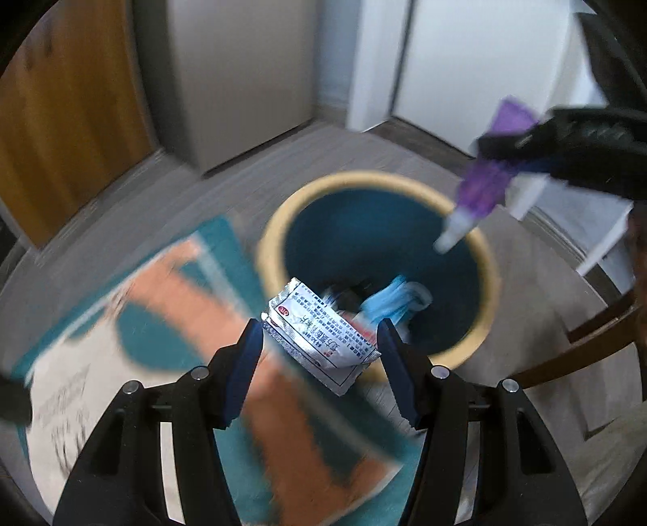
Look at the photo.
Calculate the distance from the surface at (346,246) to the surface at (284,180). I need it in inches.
16.8
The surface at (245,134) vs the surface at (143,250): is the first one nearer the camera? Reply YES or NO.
NO
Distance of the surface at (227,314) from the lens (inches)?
8.8
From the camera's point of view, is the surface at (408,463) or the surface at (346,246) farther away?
surface at (346,246)
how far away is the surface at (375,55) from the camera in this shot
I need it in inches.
26.3
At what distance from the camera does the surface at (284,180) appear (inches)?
28.3
